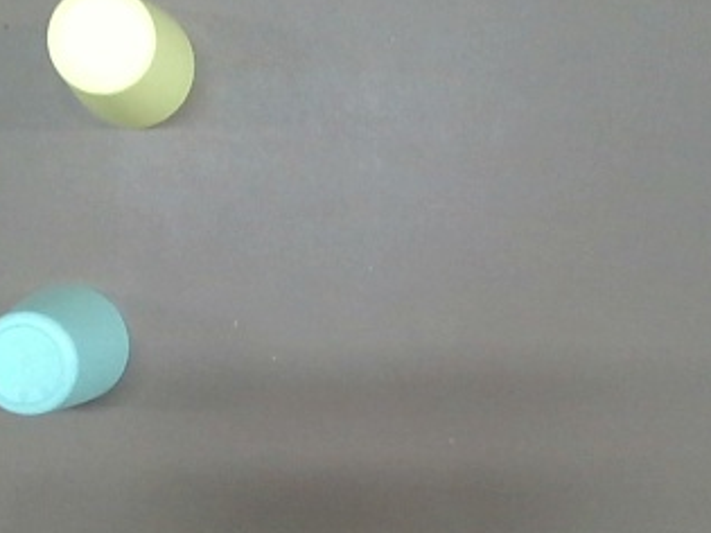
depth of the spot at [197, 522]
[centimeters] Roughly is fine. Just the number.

55

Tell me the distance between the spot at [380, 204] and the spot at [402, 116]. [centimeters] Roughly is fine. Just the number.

6

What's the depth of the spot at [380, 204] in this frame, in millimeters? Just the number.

543

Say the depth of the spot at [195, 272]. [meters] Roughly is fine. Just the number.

0.54

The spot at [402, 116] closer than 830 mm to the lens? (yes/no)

Yes

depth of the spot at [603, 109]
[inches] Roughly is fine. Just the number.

21

